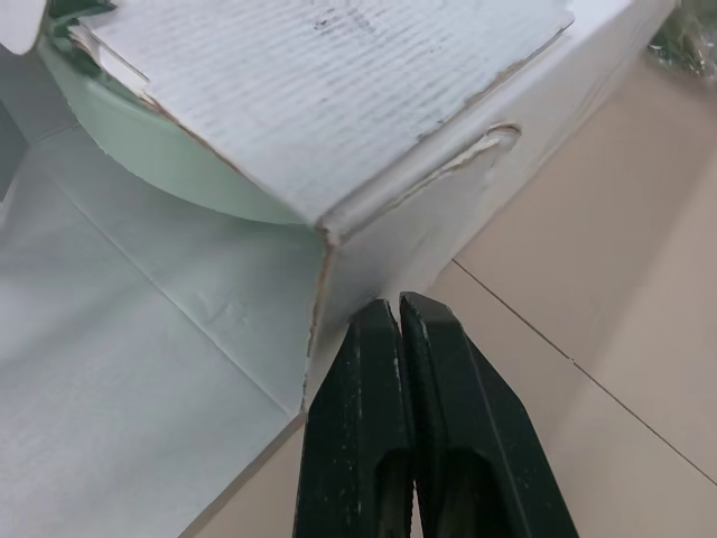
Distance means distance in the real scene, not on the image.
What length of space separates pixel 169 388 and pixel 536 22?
0.133m

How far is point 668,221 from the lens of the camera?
0.199m

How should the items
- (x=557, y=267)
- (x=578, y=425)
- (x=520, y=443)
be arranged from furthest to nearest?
(x=557, y=267), (x=578, y=425), (x=520, y=443)

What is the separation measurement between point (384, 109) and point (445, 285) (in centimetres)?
9.6

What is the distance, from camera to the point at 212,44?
74mm

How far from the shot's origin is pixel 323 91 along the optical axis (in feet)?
0.238

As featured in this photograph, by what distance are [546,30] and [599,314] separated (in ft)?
0.356

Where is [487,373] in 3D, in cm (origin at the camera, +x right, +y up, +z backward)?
(2.1, -1.6, -7.0)

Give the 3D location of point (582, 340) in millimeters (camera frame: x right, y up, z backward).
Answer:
(80, -24, -157)

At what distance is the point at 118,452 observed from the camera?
11.5 cm

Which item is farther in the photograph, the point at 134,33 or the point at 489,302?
the point at 489,302

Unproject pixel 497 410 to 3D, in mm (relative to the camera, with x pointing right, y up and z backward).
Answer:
(20, -20, -63)

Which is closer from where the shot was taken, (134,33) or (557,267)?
(134,33)

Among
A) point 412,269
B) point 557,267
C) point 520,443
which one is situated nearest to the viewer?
point 520,443

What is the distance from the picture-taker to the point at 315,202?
63 millimetres

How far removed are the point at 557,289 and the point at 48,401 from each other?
0.557 feet

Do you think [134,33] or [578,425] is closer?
[134,33]

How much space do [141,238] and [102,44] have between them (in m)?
0.088

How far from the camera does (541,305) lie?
0.163m

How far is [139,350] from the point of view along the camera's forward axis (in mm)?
130

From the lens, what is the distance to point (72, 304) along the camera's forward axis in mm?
134

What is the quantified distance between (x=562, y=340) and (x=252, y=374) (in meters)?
0.107

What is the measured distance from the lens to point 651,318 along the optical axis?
167mm
